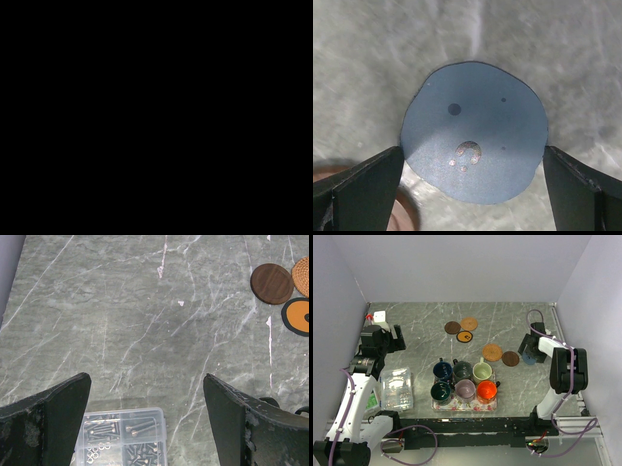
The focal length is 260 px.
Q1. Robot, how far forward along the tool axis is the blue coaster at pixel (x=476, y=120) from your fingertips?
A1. 0.010m ahead.

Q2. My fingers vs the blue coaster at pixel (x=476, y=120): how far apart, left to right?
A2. Something like 0.002m to the right.

